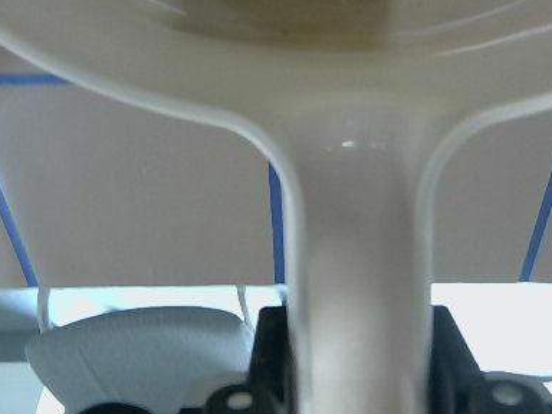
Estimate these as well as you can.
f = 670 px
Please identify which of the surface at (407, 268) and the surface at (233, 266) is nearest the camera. The surface at (407, 268).
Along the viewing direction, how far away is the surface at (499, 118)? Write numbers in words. Fourteen centimetres.
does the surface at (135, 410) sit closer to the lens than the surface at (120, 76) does Yes.
